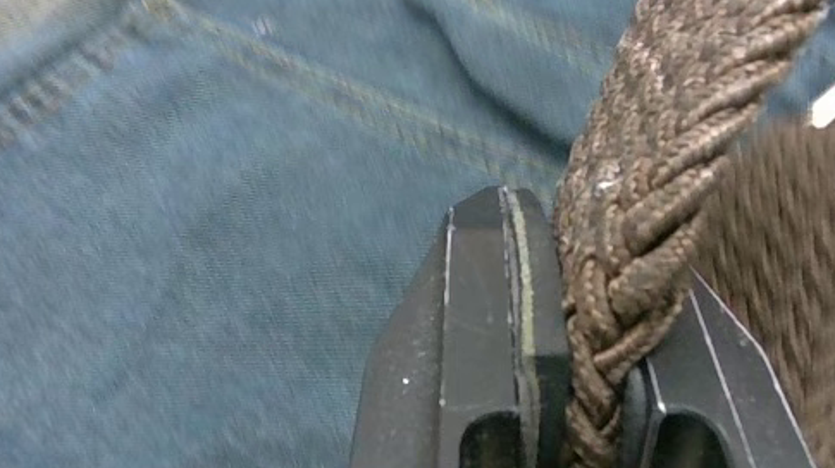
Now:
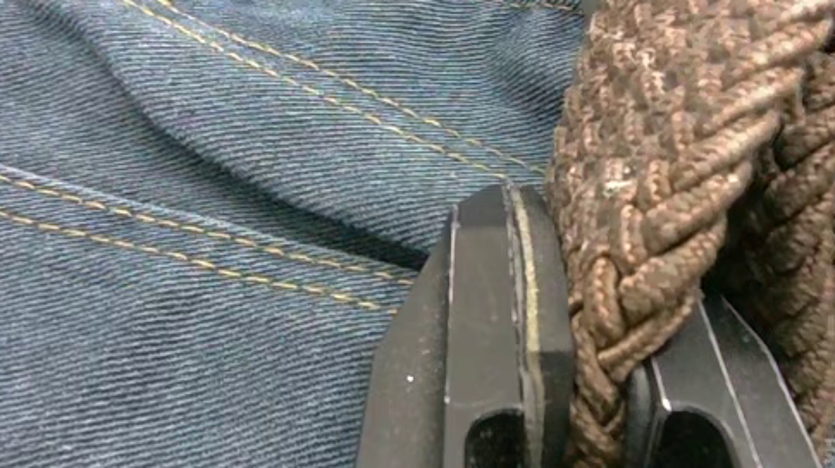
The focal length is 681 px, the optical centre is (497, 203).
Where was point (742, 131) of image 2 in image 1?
moved
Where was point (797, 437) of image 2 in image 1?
on the gripper
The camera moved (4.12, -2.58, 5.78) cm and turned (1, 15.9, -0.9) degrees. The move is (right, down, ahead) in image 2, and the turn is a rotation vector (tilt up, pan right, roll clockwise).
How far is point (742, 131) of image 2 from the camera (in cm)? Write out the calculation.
Match in image 1: it moved, so can't triangulate
Estimated depth ≈ 5.9 cm
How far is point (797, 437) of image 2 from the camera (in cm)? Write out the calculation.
Match in image 1: it moves with the camera, so can't triangulate
Estimated depth ≈ 5.6 cm
